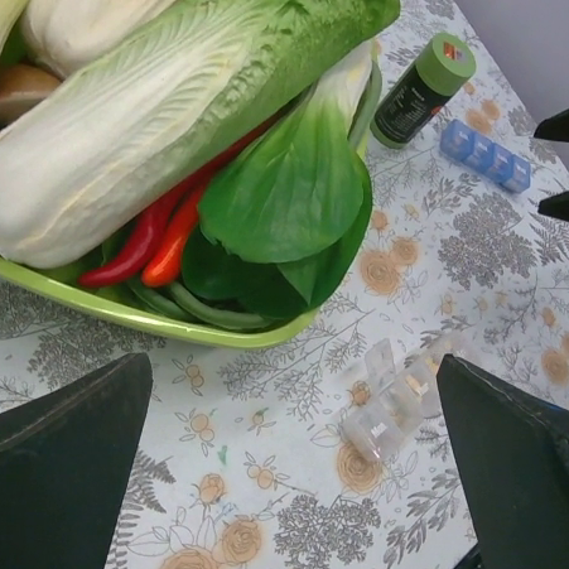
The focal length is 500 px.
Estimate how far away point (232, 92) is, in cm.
26.6
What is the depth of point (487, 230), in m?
0.536
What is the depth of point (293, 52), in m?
0.286
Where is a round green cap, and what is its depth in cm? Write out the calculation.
Position in the image: (444, 63)
Endpoints: (428, 45), (464, 82)
Span in pixels = √((464 − 428)² + (82 − 45)²) = 52 px
Physical span ≈ 4.5 cm
Depth = focal length × physical span / span in pixels = 500 × 4.5 / 52 = 43.3 cm
